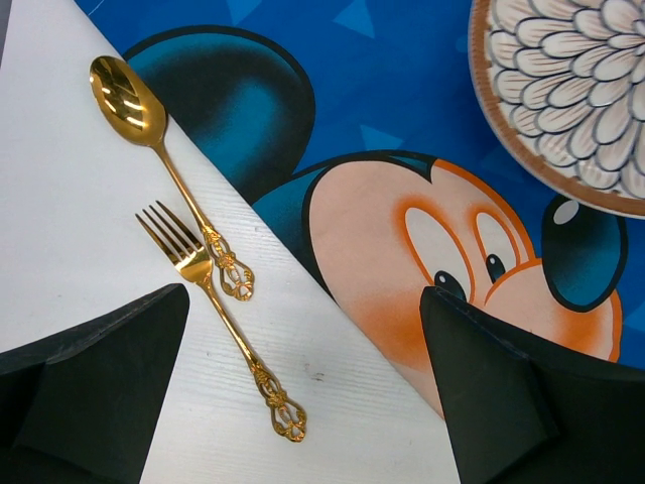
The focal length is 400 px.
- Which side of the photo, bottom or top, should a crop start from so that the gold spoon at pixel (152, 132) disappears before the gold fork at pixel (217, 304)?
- top
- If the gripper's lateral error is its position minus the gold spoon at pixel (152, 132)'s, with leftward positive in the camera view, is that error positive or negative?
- negative
